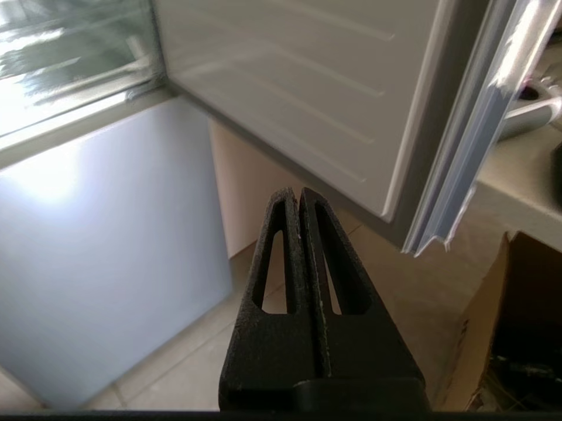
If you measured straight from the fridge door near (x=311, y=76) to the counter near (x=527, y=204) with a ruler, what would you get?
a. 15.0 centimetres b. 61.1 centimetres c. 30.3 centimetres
c.
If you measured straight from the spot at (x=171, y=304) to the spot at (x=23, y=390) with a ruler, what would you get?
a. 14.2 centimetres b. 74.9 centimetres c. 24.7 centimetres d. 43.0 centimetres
d.
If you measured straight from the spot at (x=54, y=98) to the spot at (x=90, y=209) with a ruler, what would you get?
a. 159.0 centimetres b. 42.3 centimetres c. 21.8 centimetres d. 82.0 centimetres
c.
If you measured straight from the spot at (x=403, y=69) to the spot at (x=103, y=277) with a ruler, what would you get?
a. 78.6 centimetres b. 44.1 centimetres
a.
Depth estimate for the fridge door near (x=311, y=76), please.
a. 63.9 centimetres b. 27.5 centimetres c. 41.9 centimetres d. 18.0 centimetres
c.
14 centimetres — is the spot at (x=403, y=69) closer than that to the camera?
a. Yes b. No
b.
